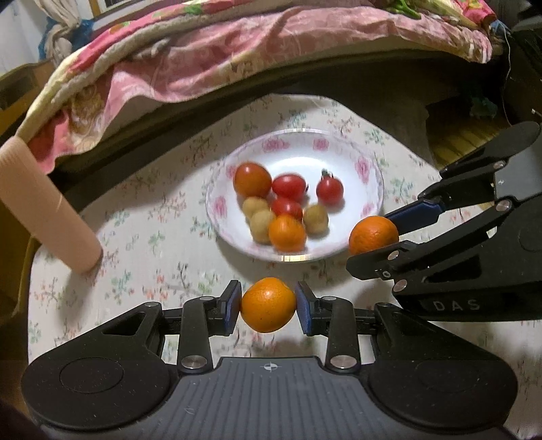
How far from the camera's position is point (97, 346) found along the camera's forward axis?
0.055m

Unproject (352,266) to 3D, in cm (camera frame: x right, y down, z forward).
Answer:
(5.3, 2.5, 15.7)

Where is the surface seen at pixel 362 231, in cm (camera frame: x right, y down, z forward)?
(6.0, 0.2, 15.7)

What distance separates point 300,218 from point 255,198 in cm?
5.0

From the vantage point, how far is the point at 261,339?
0.196m

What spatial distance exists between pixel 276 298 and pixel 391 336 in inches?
3.11

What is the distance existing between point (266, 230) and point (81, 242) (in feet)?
0.725

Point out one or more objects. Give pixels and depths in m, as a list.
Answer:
- floral tablecloth (142, 237): 0.283 m
- rumpled pink floral quilt (236, 57): 0.287 m

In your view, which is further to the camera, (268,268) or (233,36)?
(233,36)

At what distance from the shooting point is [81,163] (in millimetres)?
298

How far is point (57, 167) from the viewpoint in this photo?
28.3cm

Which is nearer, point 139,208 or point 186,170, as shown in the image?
point 139,208

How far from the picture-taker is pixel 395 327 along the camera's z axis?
0.247 ft

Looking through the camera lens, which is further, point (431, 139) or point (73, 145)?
point (431, 139)

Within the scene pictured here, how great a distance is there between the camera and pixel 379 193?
0.737 feet

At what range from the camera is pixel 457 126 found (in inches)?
30.85

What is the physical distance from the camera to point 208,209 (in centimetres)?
24.4

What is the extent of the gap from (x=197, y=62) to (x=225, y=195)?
0.200 meters
